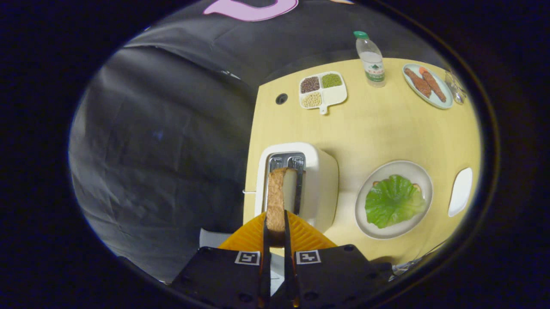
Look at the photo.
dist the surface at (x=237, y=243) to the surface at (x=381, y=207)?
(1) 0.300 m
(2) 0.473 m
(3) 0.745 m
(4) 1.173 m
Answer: 1
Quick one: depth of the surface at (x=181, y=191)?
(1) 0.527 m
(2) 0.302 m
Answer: 1
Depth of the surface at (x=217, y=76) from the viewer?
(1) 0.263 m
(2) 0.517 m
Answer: 2
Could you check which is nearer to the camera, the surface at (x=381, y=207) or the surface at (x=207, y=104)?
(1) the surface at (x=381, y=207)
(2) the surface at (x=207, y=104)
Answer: 1
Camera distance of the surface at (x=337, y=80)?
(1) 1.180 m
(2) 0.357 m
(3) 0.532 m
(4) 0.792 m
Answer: 2
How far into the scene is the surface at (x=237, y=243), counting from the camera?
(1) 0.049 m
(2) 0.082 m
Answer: 2
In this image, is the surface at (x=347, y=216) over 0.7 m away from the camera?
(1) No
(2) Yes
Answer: 1
